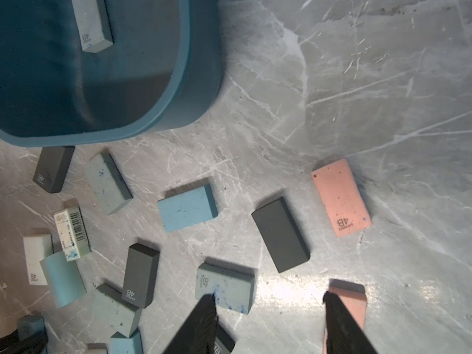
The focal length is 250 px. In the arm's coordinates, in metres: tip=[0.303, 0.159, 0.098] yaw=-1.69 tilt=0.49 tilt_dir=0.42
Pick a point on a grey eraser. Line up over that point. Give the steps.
Grey eraser: at (88, 0)
Spot straight below the gripper: (301, 240)
Offset right in the picture ≈ -0.172 m
Offset up in the picture ≈ 0.169 m
Picture right, in the arm's axes = (cos(yaw), sin(yaw)) = (cos(-1.69), sin(-1.69)) = (-0.119, -0.993)
Picture up, in the arm's axes = (-sin(yaw), cos(yaw)) = (0.993, -0.119)
Move = offset right * picture right + offset up * picture up = -0.172 * (-0.119, -0.993) + 0.169 * (0.993, -0.119) = (0.188, 0.151) m
Goal = tip + move = (0.303, 0.159) + (0.188, 0.151) = (0.491, 0.310) m
Length of the move = sqrt(0.188^2 + 0.151^2) = 0.241 m
Lined up before moving (within 0.02 m)? 0.241 >= 0.02, so no
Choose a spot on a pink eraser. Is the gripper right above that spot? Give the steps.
Pink eraser: at (335, 184)
Spot straight below the gripper: (301, 240)
Offset right in the picture ≈ 0.022 m
Offset up in the picture ≈ 0.038 m
Picture right, in the arm's axes = (cos(yaw), sin(yaw)) = (cos(-1.69), sin(-1.69)) = (-0.119, -0.993)
Picture up, in the arm's axes = (-sin(yaw), cos(yaw)) = (0.993, -0.119)
Move = offset right * picture right + offset up * picture up = 0.022 * (-0.119, -0.993) + 0.038 * (0.993, -0.119) = (0.035, -0.026) m
Goal = tip + move = (0.303, 0.159) + (0.035, -0.026) = (0.338, 0.133) m
Length of the move = sqrt(0.035^2 + (-0.026)^2) = 0.044 m
Lined up (within 0.02 m)? 0.044 >= 0.02, so no
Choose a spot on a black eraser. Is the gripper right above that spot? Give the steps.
Black eraser: at (274, 220)
Spot straight below the gripper: (301, 240)
Offset right in the picture ≈ -0.020 m
Offset up in the picture ≈ 0.012 m
Picture right, in the arm's axes = (cos(yaw), sin(yaw)) = (cos(-1.69), sin(-1.69)) = (-0.119, -0.993)
Picture up, in the arm's axes = (-sin(yaw), cos(yaw)) = (0.993, -0.119)
Move = offset right * picture right + offset up * picture up = -0.020 * (-0.119, -0.993) + 0.012 * (0.993, -0.119) = (0.014, 0.018) m
Goal = tip + move = (0.303, 0.159) + (0.014, 0.018) = (0.317, 0.177) m
Length of the move = sqrt(0.014^2 + 0.018^2) = 0.023 m
Lined up (within 0.02 m)? 0.023 >= 0.02, so no
